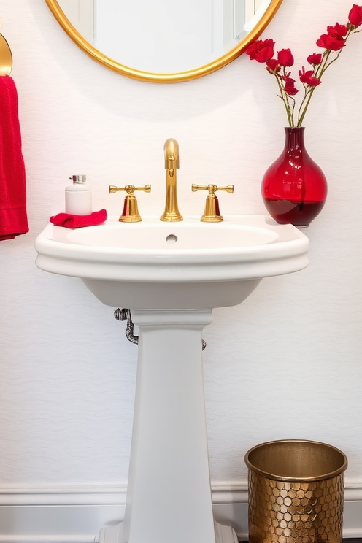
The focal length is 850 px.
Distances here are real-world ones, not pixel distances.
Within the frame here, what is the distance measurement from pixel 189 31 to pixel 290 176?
444mm

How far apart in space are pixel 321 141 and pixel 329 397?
0.66m

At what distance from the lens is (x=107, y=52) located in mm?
2052

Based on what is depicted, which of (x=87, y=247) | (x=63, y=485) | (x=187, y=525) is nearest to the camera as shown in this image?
(x=87, y=247)

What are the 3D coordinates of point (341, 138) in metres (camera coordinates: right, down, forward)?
(0.41, -0.34, 2.13)

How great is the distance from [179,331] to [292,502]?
0.48 metres

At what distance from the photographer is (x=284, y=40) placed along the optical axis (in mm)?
2084

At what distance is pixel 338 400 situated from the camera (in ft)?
7.32

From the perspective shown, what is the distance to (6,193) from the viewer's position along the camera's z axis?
1920mm

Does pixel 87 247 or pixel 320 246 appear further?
pixel 320 246

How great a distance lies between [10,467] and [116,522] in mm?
304

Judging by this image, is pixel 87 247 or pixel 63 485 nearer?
pixel 87 247

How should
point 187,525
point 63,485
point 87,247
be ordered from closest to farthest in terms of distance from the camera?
point 87,247 → point 187,525 → point 63,485

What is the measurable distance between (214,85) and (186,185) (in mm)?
262

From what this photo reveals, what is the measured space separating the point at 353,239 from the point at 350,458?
1.87ft

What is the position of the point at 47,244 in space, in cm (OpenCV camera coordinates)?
(-25, -5, 162)

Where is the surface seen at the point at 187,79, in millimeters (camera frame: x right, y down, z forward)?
(17, -476, 2066)

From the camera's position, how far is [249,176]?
2127mm

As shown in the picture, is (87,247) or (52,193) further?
(52,193)

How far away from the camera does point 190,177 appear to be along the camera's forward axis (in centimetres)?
212

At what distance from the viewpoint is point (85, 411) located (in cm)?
220

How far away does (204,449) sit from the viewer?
1.87 meters

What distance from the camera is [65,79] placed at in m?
2.08
